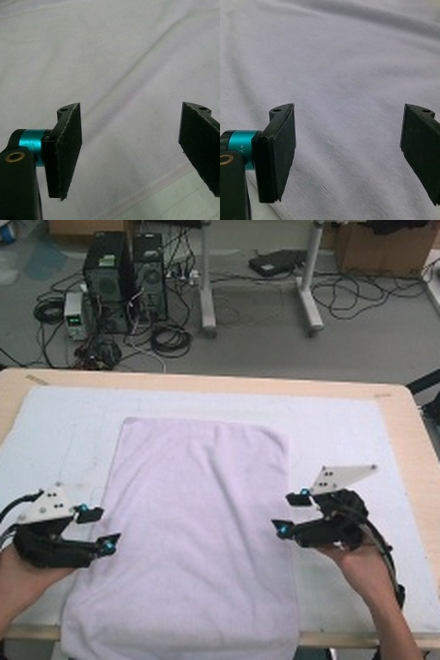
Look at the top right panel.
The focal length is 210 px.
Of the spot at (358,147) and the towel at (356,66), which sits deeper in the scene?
the towel at (356,66)

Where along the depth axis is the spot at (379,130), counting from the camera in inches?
7.1 inches

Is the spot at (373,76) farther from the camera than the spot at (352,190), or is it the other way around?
the spot at (373,76)

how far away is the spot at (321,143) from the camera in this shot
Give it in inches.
6.7 inches

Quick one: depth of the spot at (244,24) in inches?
10.1 inches

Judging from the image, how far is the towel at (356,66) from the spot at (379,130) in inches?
3.1 inches

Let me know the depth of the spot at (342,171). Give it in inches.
6.2 inches

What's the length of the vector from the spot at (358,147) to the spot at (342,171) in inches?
0.9 inches

